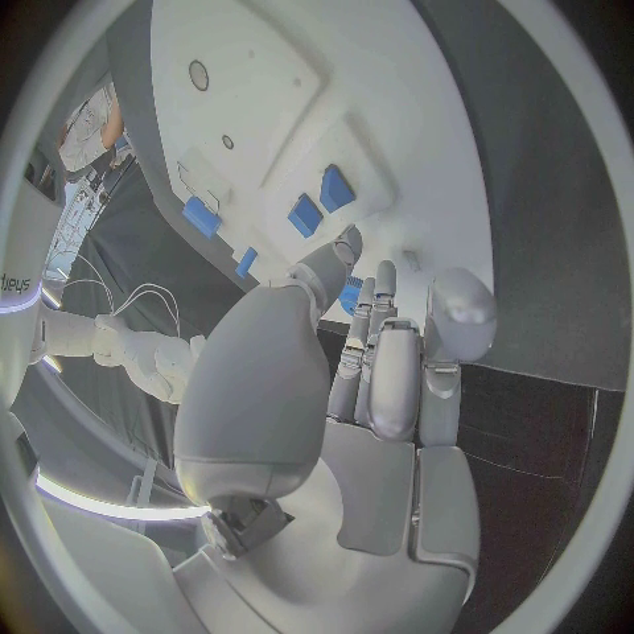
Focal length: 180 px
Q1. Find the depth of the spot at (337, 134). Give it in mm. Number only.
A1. 80

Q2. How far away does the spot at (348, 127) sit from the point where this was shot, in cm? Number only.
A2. 7.5

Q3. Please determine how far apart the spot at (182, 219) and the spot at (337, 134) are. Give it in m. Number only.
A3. 0.665

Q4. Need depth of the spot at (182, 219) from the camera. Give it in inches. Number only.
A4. 19.1

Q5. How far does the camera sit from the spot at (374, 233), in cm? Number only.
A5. 13.2

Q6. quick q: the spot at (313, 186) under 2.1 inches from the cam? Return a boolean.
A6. False

